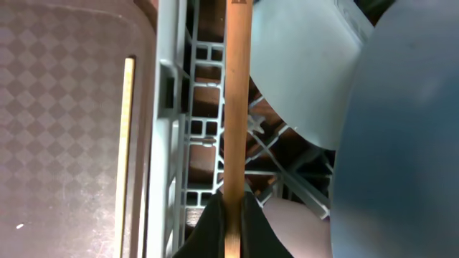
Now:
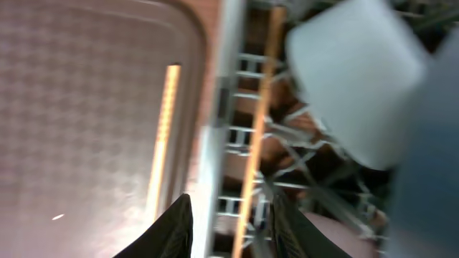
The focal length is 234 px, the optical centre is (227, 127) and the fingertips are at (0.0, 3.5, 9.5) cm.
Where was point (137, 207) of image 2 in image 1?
[103, 208]
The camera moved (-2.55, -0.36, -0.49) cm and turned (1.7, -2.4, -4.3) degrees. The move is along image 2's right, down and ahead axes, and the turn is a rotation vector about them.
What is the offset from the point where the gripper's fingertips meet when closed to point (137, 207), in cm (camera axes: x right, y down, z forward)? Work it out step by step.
Same point in image 1: (103, 208)
Lens distortion: small
Without the rotation = (103, 208) rotated by (-1.7, 2.4, 4.3) degrees = (108, 205)
Parallax in x = 108 - 137 = -29 px
Pixels from centre = 108 - 227 = -119 px
Depth = (focal length · move right - pixels from centre · move ahead) / parallax = (234 · (-2.55) - (-119) · (-0.49)) / (-29) = (-596.7 - 58.31) / (-29) = -655.01 / (-29) = 22.6 cm
Right of the camera = (x - centre x) · depth / focal length = (137 - 227) · 22.6 / 234 = -8.7 cm
Down from the camera = (y - centre y) · depth / focal length = (207 - 127) · 22.6 / 234 = 7.7 cm
From the fingertips = (right, down, depth) - fingertips = (-8.7, 7.7, 22.6) - (0.0, 3.5, 9.5) = (-8.7, 4.2, 13.1) cm
Is that point where the fingertips would close? no
